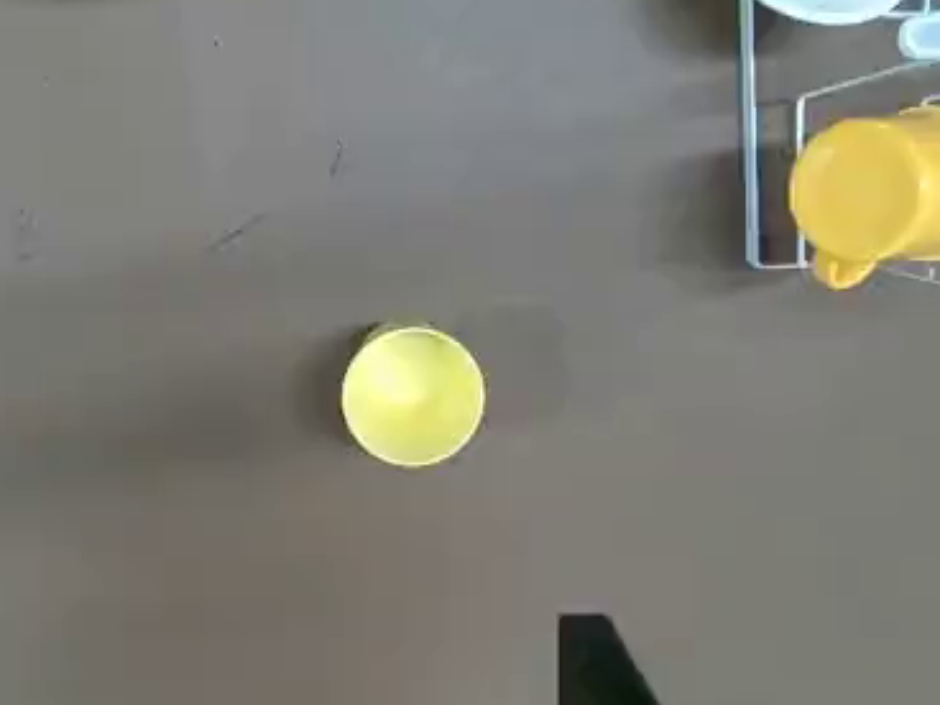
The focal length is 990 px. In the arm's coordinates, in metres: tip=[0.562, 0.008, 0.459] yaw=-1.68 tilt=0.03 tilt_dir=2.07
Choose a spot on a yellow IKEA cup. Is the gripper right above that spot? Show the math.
Yellow IKEA cup: pixel (415, 386)
Spot straight below the gripper: (335, 267)
Gap right in the picture ≈ 0.043 m
Gap up in the picture ≈ -0.057 m
Picture right, in the arm's axes = (cos(yaw), sin(yaw)) = (cos(-1.68), sin(-1.68)) = (-0.109, -0.994)
Picture up, in the arm's axes = (-sin(yaw), cos(yaw)) = (0.994, -0.109)
Move = gap right * picture right + gap up * picture up = 0.043 * (-0.109, -0.994) + (-0.057) * (0.994, -0.109) = (-0.061, -0.037) m
New position = tip + move = (0.562, 0.008) + (-0.061, -0.037) = (0.501, -0.029) m
Distance to move = sqrt((-0.061)^2 + (-0.037)^2) = 0.071 m
Lined up (within 0.02 m)? 0.071 >= 0.02, so no
